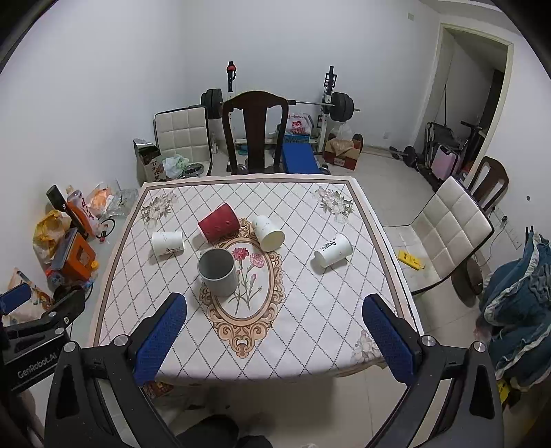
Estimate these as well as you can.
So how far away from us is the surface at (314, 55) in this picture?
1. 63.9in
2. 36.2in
1
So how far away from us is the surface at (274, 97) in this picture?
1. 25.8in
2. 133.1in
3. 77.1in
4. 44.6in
4
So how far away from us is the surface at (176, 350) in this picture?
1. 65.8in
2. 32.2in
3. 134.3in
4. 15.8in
4
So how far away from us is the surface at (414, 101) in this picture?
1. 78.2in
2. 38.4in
1
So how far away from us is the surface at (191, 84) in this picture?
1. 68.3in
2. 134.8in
1
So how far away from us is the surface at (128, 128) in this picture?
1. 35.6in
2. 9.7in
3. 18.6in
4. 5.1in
1
